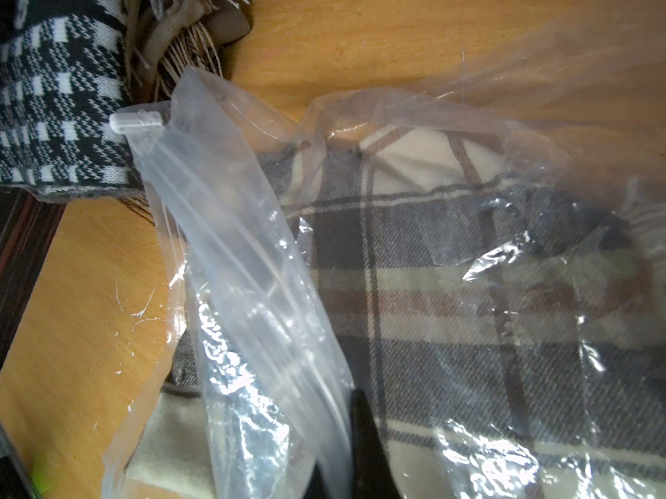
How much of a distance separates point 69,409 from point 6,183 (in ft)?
0.900

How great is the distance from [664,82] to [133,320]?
20.69 inches

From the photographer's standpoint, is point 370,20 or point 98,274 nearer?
point 370,20

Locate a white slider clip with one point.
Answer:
[135,120]

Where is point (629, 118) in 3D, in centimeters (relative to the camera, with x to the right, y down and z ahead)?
(18.7, -7.7, 17.2)

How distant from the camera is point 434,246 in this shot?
153mm

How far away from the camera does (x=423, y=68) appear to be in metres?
0.246

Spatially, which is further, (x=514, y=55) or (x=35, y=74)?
(x=35, y=74)

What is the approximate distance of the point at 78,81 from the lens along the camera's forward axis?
0.246 meters

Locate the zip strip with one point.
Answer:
(239, 259)

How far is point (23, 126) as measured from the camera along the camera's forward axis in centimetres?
27.6

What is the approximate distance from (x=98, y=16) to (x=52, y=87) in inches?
2.80

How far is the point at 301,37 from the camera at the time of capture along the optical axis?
324 millimetres

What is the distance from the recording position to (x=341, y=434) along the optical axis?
7.4cm

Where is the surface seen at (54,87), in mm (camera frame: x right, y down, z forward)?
(-246, -133, 251)

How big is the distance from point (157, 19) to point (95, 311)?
356 mm

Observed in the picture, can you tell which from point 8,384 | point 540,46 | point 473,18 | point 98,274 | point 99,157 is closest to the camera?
point 540,46

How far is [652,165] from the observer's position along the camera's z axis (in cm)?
15.8

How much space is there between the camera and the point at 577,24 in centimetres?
20.0
